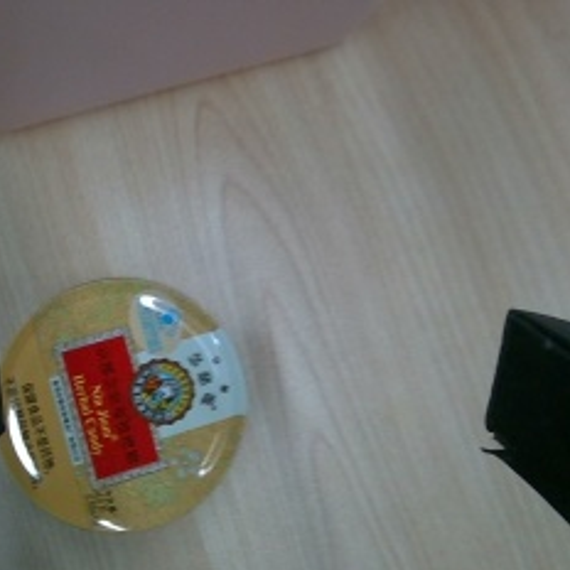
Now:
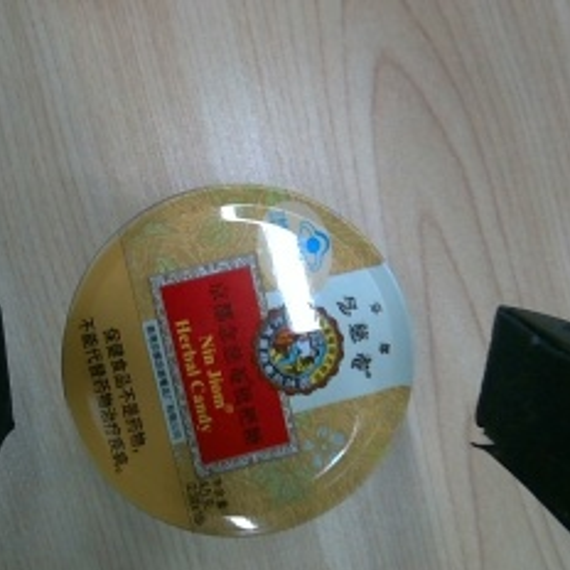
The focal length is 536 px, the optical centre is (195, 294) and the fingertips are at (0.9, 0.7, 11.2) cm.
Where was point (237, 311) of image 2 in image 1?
[117, 367]
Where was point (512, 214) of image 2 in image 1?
[330, 288]
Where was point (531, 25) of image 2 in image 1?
[332, 155]
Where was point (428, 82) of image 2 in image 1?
[261, 197]
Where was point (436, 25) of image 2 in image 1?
[264, 157]
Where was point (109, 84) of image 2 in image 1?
[30, 208]
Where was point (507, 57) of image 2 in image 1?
[316, 177]
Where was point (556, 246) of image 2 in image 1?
[365, 309]
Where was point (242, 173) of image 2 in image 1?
[129, 267]
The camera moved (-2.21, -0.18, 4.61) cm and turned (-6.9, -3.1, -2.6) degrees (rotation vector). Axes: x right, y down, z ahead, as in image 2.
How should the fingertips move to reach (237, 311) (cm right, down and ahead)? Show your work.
Match in image 1: (117, 367)
Lens distortion: small
With the camera's turn undone = (117, 367) rotated by (6.9, 3.1, 2.6) degrees = (145, 299)
Disparity in x = 145 - 237 = -92 px
Pixels from centre = 145 - 195 = -50 px
Depth = (focal length × move right - pixels from centre × move ahead) / disparity = (536 × (-2.21) - (-50) × 4.61) / (-92) = (-1184.56 - (-230.5)) / (-92) = -954.06 / (-92) = 10.4 cm
Right of the camera = (x - centre x) × depth / focal length = (237 - 195) × 10.4 / 536 = 0.8 cm
Down from the camera = (y - centre y) × depth / focal length = (311 - 294) × 10.4 / 536 = 0.3 cm
Offset = (right, down, depth) - fingertips = (0.8, 0.3, 10.4) - (0.9, 0.7, 11.2) = (-0.1, -0.4, -0.8) cm
If I closed now, would that point be between the fingertips? yes
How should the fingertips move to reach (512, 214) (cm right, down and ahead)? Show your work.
Match in image 1: (330, 288)
Lens distortion: small
With the camera's turn undone = (330, 288) rotated by (6.9, 3.1, 2.6) degrees = (364, 229)
Disparity in x = 364 - 512 = -148 px
Pixels from centre = 364 - 195 = 169 px
Depth = (focal length × move right - pixels from centre × move ahead) / disparity = (536 × (-2.21) - 169 × 4.61) / (-148) = (-1184.56 - 779.09) / (-148) = -1963.65 / (-148) = 13.3 cm
Right of the camera = (x - centre x) × depth / focal length = (512 - 195) × 13.3 / 536 = 7.9 cm
Down from the camera = (y - centre y) × depth / focal length = (214 - 294) × 13.3 / 536 = -2.0 cm
Offset = (right, down, depth) - fingertips = (7.9, -2.0, 13.3) - (0.9, 0.7, 11.2) = (7.0, -2.7, 2.1) cm
If I closed now, would that point be between the fingertips? no
